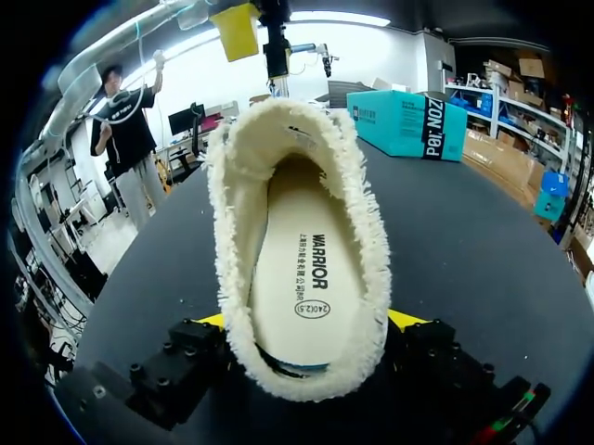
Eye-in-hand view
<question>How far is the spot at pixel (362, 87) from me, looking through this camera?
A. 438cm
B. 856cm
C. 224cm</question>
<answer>C. 224cm</answer>
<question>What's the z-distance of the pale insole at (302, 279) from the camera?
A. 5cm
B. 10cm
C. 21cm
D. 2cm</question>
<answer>B. 10cm</answer>
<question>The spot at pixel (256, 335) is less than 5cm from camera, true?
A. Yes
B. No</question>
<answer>B. No</answer>
